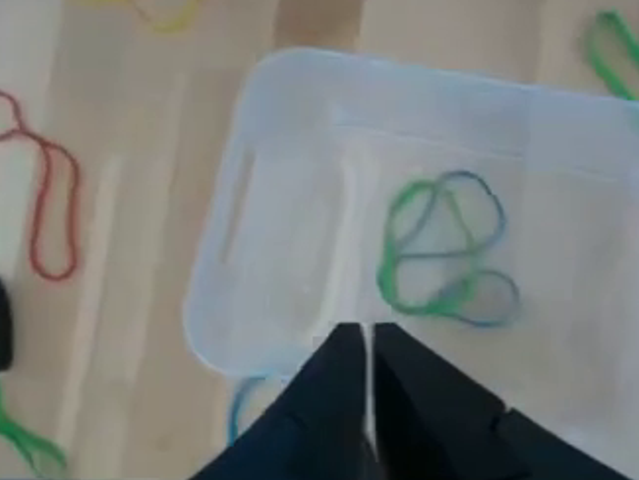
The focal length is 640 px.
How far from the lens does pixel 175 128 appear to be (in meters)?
0.359

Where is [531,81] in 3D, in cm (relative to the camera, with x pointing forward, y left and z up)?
(32.3, -10.5, 7.9)

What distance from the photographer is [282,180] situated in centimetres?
34.2

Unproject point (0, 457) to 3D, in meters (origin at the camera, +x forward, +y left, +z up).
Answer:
(0.360, 0.186, -0.127)

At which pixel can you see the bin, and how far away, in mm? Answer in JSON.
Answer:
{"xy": [596, 197], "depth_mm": 310}

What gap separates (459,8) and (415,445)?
0.303 metres

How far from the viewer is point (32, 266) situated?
14.44 inches

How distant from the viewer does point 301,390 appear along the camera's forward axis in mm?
78

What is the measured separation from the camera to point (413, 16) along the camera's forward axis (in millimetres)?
339

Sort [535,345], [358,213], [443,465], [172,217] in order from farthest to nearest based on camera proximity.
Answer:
[172,217] > [358,213] > [535,345] > [443,465]

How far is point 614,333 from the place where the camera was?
0.302m

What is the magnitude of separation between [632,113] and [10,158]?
13.61 inches

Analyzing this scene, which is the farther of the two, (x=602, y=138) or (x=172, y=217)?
(x=172, y=217)

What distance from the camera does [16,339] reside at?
366 millimetres

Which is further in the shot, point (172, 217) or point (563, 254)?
point (172, 217)

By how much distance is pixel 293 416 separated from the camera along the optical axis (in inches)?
2.78

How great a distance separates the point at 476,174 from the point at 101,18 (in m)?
0.239

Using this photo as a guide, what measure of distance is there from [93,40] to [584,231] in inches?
11.60
